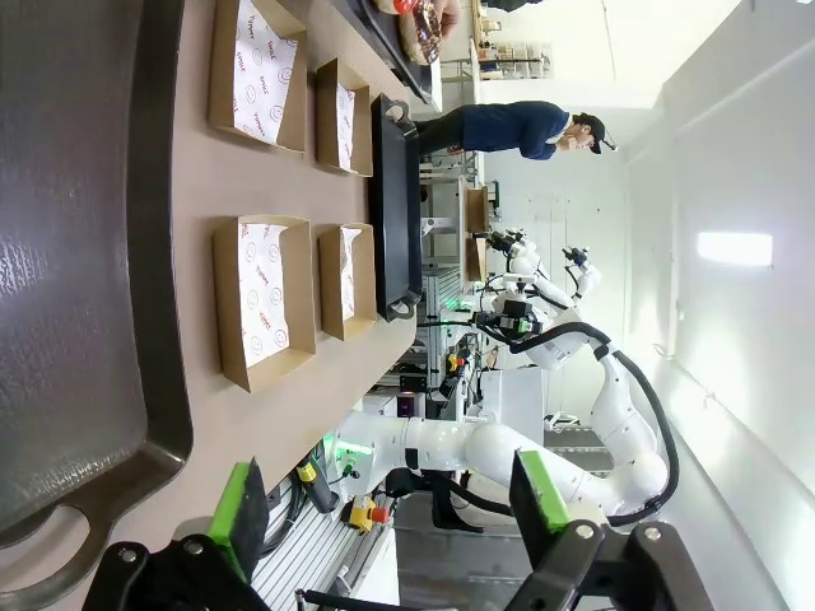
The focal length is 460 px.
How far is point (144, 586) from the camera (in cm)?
7.6
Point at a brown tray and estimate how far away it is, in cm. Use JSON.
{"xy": [94, 406], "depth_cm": 23.4}
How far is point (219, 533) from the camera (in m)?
0.093
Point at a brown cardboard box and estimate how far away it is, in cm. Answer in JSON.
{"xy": [338, 327], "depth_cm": 56.7}
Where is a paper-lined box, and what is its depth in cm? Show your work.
Location: (261, 251)
Edge pixels: (260, 215), (268, 384)
Size in pixels = sqrt((268 - 260)**2 + (384 - 215)**2) = 169 px
Actual size ~ 15.7 cm
Distance = focal length * actual size / size in pixels = 460 * 15.7 / 169 = 42.7 cm
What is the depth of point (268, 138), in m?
0.418
